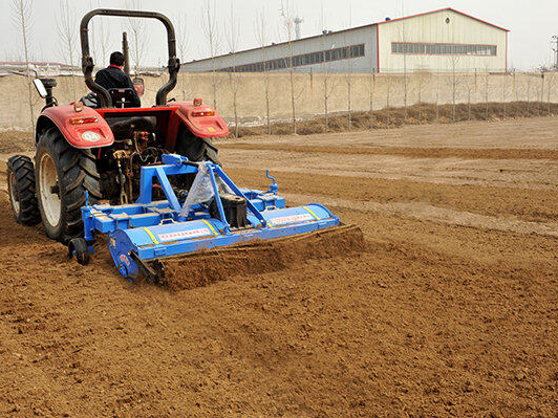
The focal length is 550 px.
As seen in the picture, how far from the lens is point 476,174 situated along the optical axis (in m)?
9.98

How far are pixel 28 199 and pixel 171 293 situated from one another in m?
2.92

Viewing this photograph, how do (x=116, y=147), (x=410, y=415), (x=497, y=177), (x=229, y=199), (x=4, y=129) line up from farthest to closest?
(x=4, y=129) → (x=497, y=177) → (x=116, y=147) → (x=229, y=199) → (x=410, y=415)

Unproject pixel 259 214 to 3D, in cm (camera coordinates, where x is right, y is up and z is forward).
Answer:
(-16, -4, 444)

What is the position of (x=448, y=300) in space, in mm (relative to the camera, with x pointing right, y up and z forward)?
(1129, -608, 3720)

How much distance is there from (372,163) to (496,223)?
20.5 feet

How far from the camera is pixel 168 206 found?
470 cm

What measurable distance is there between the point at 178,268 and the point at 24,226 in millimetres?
3185

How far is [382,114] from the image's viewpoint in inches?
1217

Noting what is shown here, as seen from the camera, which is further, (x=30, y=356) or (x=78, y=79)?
(x=78, y=79)

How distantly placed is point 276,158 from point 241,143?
6720mm

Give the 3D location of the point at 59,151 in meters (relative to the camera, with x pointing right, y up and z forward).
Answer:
(-1.94, 0.51, 4.84)

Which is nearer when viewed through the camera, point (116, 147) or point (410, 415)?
point (410, 415)

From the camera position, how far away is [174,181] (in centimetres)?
554

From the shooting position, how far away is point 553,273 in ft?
14.1

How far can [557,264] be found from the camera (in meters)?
4.58

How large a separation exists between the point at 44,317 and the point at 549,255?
4.09m

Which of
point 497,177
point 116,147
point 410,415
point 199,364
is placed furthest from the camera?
point 497,177

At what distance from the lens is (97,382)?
2653mm

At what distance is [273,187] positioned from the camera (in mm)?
5281

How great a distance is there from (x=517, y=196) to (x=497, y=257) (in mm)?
3266

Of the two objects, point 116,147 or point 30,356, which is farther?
point 116,147

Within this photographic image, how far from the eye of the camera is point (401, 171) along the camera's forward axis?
35.8ft
